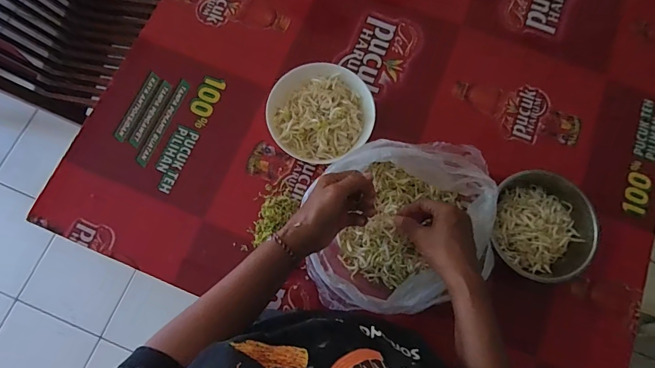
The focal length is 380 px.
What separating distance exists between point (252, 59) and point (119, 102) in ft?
0.673

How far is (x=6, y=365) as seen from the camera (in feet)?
4.167

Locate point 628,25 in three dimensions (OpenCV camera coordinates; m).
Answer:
(0.490, -0.258, 0.615)

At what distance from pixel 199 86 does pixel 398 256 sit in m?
0.380

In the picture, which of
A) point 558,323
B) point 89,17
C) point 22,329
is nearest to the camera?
point 558,323

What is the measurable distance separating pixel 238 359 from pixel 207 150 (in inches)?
13.72

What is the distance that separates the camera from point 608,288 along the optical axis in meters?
0.509

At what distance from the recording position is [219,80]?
0.571 m

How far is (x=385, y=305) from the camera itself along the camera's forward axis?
0.418 metres

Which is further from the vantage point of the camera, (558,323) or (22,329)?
(22,329)

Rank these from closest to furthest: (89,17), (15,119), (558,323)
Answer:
1. (558,323)
2. (89,17)
3. (15,119)

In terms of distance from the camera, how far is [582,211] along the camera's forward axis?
1.591ft

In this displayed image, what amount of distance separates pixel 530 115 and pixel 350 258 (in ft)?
1.148

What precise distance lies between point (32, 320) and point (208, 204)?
4.039ft

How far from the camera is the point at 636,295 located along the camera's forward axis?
19.98 inches

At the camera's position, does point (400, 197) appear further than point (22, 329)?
No

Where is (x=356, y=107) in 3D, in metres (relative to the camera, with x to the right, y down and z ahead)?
(0.041, -0.107, 0.528)

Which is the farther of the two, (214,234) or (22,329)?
(22,329)

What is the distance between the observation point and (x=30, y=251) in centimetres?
128.1

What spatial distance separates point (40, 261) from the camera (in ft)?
4.155

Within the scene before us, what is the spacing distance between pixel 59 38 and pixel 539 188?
1191 millimetres

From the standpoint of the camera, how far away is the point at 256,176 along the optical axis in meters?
0.536

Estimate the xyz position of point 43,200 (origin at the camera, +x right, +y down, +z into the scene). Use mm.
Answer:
(-391, 23, 519)
